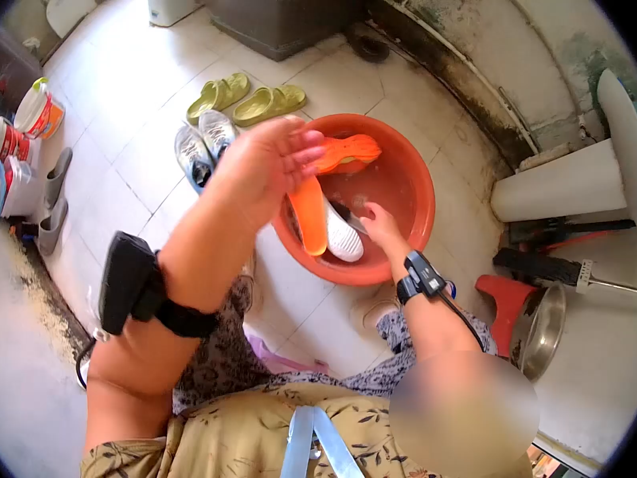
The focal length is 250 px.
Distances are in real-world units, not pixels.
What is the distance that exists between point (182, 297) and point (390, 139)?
26.43 inches

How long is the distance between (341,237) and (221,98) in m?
0.603

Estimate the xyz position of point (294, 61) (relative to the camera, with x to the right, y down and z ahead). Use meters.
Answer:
(-0.082, -0.691, 0.770)

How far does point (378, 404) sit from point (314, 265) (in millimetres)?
403

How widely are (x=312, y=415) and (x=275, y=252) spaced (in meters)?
0.565

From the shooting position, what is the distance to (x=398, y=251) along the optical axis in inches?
16.22

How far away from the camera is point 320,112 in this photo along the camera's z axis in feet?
2.630

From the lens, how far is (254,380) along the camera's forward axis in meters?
0.329

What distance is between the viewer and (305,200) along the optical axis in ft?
2.054

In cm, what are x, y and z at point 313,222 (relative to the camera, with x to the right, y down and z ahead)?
(-1.3, -4.2, 63.1)

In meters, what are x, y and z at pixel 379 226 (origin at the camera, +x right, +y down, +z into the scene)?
(0.117, -0.023, 0.460)

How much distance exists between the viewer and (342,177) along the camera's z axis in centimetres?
69.2

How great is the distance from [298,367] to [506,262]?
1.020 meters

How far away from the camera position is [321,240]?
2.092 feet

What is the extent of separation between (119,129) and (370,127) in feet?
3.053

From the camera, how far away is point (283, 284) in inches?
29.09

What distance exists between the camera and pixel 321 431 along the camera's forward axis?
0.593 ft

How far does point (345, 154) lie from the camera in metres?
0.648
